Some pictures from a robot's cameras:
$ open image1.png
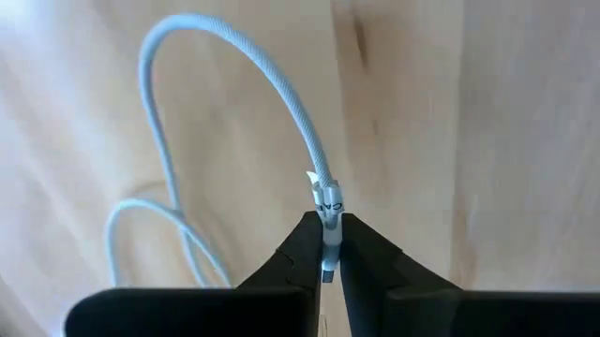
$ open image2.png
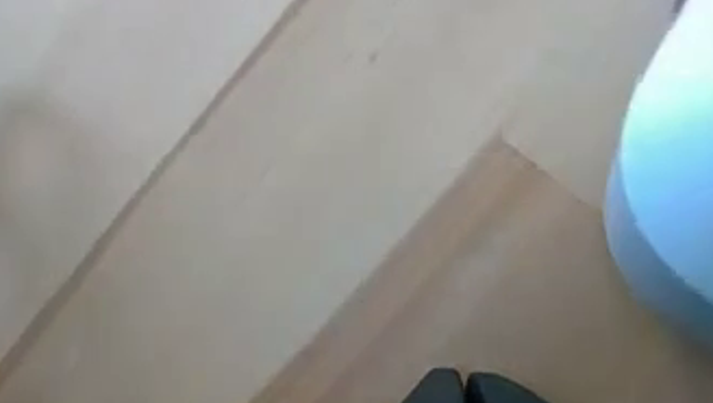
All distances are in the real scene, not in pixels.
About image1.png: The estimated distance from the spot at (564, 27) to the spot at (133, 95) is 7 in.
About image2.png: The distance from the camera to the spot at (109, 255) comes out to 5 in.
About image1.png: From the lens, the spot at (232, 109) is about 5 in away.
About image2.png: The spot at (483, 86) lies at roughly 5 in from the camera.
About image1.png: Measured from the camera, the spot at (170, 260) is 7 in away.
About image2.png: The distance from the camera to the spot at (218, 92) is 5 in.
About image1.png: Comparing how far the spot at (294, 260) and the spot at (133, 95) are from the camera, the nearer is the spot at (294, 260).
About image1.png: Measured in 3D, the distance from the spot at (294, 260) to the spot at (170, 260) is 6 in.
